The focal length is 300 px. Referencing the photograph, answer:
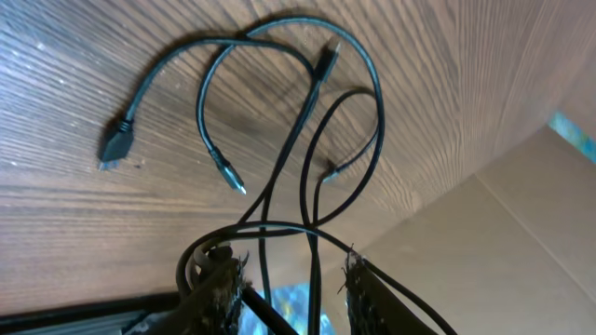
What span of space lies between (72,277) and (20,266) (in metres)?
0.06

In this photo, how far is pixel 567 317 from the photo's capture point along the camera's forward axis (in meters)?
0.68

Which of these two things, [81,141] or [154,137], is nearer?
[81,141]

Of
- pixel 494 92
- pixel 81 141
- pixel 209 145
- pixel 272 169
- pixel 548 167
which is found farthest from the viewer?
pixel 548 167

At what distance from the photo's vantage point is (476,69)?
1.154 ft

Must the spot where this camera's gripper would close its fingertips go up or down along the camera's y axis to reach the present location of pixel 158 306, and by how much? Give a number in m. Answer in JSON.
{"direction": "down", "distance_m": 0.160}

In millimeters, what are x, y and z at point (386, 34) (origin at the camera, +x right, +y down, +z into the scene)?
(68, -104, 235)

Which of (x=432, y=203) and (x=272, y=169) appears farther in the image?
(x=432, y=203)

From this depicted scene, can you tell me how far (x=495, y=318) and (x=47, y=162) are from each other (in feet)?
3.06

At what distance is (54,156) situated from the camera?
0.18 m

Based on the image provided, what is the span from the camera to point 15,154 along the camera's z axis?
169mm

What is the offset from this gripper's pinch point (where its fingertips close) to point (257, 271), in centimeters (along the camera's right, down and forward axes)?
(-7.7, 16.1, 47.4)

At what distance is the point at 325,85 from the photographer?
249mm

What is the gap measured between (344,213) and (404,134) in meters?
0.20

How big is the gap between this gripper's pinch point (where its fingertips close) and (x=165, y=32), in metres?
0.14

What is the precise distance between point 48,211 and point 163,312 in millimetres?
268

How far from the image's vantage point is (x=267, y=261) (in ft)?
1.85

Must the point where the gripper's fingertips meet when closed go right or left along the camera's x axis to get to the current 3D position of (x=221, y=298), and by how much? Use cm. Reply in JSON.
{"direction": "left", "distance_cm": 1.7}

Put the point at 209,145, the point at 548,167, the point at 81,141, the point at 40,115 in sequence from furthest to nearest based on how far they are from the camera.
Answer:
the point at 548,167 > the point at 209,145 > the point at 81,141 > the point at 40,115

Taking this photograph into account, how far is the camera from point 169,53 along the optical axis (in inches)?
6.47

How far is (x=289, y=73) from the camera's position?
0.22m

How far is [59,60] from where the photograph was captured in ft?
0.47

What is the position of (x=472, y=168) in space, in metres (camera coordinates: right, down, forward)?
(0.443, 0.002, 0.769)

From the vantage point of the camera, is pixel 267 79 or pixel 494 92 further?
pixel 494 92

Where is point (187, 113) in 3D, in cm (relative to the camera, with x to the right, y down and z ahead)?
(-7.5, -3.7, 20.4)

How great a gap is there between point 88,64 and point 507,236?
918 mm

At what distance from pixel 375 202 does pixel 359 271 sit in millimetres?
521
